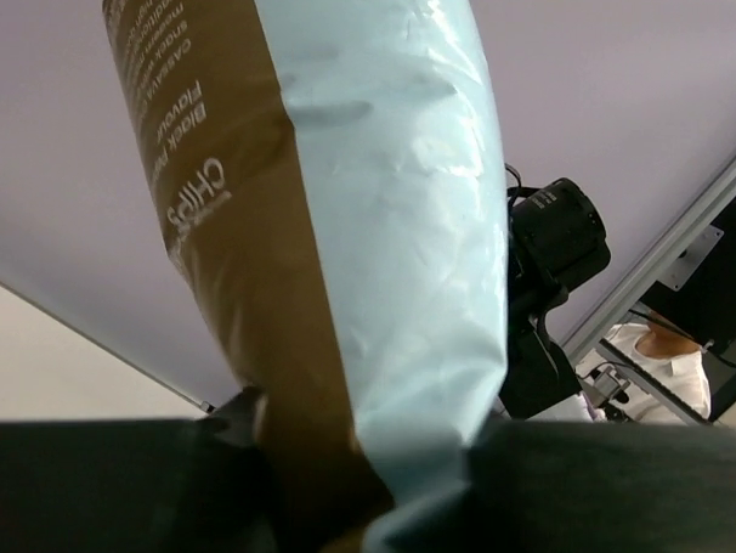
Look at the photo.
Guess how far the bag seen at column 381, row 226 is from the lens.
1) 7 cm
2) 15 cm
1
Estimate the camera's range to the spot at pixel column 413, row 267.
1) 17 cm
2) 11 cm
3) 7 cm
3
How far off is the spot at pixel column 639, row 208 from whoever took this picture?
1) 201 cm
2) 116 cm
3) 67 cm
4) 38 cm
3
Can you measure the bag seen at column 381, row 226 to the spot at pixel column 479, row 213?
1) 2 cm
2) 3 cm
1
